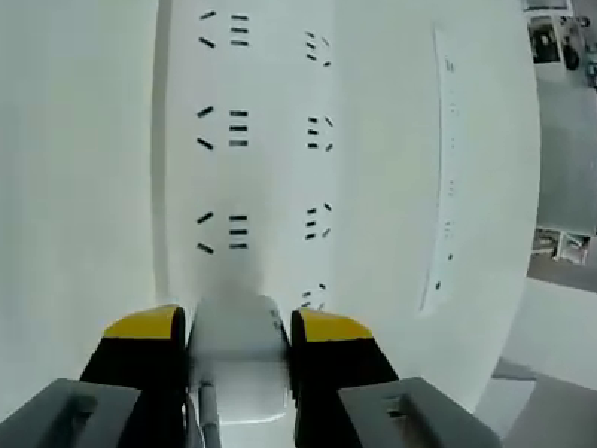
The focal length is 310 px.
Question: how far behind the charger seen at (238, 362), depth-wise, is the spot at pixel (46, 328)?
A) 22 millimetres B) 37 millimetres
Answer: B)

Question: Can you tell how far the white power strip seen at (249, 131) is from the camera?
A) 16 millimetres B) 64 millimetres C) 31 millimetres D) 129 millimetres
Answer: D)

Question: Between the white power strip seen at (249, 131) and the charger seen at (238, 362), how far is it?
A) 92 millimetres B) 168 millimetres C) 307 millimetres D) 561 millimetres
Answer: A)

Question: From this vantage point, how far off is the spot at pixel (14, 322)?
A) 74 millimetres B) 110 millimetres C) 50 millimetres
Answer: B)

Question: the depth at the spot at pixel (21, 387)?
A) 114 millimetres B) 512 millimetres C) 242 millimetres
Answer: A)

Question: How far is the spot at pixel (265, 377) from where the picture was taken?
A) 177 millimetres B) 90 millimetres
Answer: B)

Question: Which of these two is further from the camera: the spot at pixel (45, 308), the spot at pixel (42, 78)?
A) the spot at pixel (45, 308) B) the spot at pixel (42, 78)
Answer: A)

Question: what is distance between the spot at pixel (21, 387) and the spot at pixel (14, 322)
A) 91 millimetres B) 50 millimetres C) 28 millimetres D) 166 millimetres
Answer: B)

